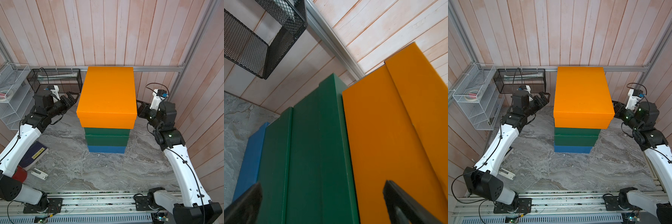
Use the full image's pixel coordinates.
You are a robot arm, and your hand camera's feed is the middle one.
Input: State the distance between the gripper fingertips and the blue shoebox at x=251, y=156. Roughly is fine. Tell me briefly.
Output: 334 millimeters from the fingertips.
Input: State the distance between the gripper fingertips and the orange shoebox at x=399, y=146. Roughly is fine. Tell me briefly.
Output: 88 millimeters from the fingertips.
